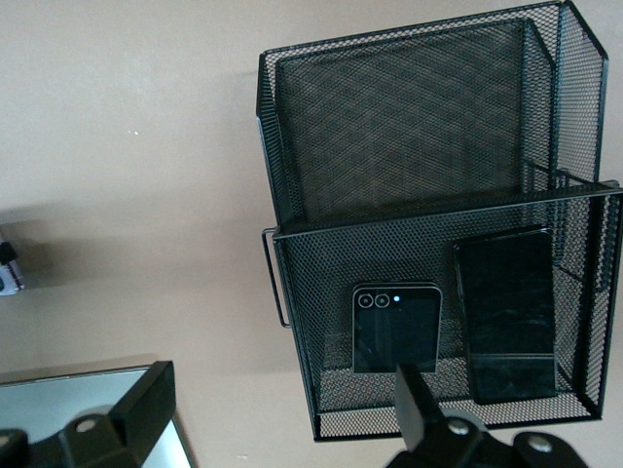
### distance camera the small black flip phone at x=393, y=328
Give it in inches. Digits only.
12.1

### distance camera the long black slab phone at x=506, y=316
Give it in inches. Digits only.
11.9

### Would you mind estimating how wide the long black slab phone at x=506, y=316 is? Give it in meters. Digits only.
0.070

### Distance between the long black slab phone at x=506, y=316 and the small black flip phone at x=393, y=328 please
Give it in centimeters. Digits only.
9.1

